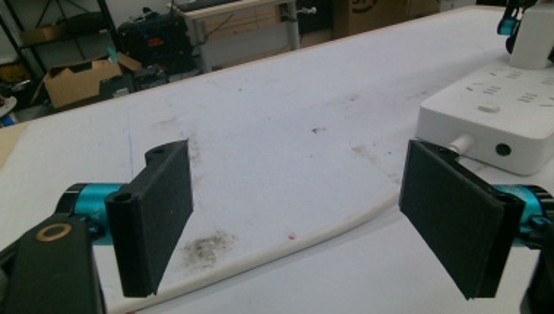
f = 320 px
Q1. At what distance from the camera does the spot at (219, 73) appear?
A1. 48.3 centimeters

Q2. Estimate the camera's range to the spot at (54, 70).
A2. 230.3 centimeters

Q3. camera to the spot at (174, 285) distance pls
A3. 17.3 centimeters

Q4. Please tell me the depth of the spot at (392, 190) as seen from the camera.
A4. 22.1 centimeters

